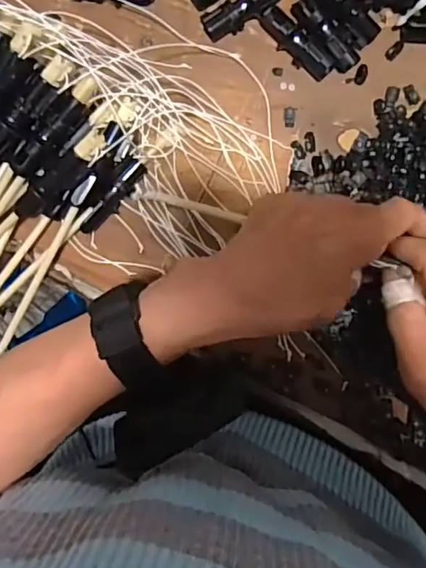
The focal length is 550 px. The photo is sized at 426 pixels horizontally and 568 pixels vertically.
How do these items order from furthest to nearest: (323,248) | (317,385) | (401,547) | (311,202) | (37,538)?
1. (317,385)
2. (401,547)
3. (311,202)
4. (323,248)
5. (37,538)

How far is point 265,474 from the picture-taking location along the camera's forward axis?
0.377 meters

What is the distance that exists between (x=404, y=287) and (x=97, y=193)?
0.217m

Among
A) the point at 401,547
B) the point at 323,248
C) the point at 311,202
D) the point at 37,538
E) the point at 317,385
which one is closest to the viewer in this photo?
the point at 37,538

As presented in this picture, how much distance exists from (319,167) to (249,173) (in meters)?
0.054

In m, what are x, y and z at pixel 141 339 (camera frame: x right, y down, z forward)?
(-0.034, 0.024, 0.272)

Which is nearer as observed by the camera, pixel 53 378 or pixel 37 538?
pixel 37 538

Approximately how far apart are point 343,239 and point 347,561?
14.8 centimetres

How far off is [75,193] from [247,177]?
0.127 m

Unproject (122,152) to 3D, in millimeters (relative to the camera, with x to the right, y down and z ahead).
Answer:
(-65, -96, 387)

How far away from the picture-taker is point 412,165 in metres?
0.387

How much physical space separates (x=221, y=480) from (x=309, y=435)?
118 millimetres

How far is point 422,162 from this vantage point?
0.385 metres

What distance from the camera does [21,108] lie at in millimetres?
352

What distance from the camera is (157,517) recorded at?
0.819 feet

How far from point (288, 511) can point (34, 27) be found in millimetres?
317

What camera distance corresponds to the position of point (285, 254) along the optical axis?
27.9 cm

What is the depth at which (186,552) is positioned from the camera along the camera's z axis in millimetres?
234

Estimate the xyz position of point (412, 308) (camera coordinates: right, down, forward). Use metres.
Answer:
(0.108, 0.011, 0.302)

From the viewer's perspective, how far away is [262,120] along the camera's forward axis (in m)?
0.412

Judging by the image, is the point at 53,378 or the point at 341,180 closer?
the point at 53,378

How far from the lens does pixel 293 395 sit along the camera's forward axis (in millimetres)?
413

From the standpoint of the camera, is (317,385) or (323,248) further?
(317,385)
